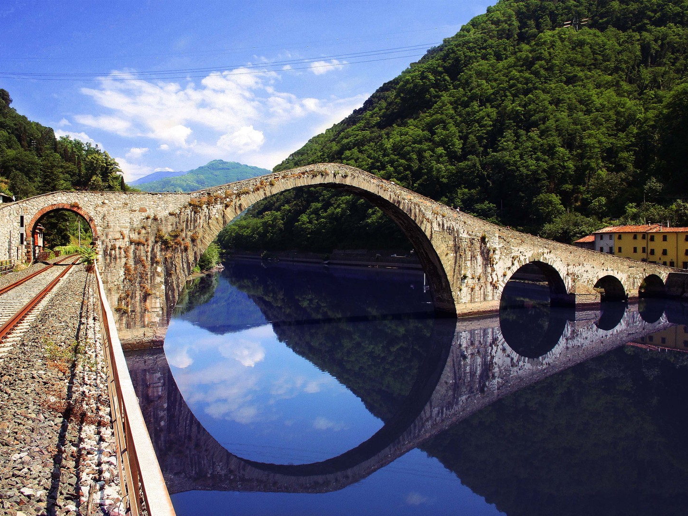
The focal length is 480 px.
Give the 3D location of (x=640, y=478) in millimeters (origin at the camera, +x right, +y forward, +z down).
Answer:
(4931, 7870, 3652)

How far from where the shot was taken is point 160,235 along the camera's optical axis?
47.5 feet

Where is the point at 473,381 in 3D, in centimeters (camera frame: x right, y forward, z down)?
(365, 1347, 347)

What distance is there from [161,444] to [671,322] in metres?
21.6

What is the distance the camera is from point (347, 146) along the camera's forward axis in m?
61.5

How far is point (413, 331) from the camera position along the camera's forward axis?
19.5 meters

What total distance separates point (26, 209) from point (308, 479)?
12.2 meters

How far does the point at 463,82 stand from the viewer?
51.6 meters

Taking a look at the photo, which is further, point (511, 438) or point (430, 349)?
point (430, 349)

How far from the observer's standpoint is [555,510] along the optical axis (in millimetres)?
7006

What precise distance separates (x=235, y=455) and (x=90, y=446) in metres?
4.45

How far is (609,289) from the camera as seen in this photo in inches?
1036

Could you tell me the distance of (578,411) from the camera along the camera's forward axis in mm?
11028

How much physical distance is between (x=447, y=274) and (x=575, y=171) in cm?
2792

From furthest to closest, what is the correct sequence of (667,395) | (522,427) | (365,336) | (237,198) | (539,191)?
(539,191), (365,336), (237,198), (667,395), (522,427)

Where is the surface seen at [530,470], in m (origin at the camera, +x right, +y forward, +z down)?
(3.23, 8.25, 3.69)

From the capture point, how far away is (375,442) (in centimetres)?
959

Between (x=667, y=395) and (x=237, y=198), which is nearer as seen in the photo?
(x=667, y=395)

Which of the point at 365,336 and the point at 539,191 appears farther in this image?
the point at 539,191

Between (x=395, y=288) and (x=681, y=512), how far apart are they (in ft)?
89.5

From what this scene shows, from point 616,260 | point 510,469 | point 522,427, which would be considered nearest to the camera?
point 510,469

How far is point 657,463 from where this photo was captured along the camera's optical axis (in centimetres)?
832

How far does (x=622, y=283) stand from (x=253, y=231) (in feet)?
194
